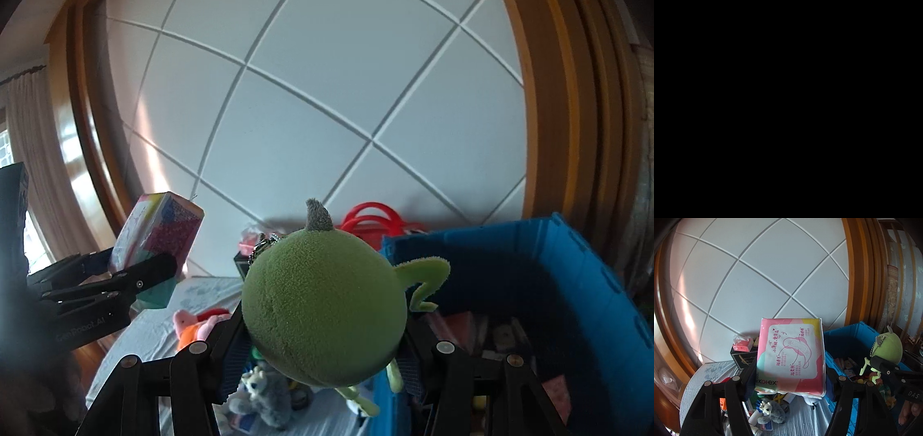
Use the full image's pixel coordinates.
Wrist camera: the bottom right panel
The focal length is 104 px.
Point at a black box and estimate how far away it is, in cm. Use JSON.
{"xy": [743, 359], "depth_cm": 63.3}
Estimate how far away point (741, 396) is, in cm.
6.0
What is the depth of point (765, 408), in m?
0.363
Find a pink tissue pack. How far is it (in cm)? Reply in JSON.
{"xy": [742, 343], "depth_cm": 58.8}
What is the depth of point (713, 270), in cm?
43.7
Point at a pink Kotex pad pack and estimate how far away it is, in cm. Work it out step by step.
Position in the image: (791, 357)
Edge pixels: (757, 354), (825, 358)
Apparent size = √((825 - 757)² + (358 - 354)²) = 68 px
Real size ≈ 6.4 cm
Depth = focal length · real size / apparent size = 104 · 6.4 / 68 = 9.8 cm
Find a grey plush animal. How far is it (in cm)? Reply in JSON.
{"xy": [771, 410], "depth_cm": 36.6}
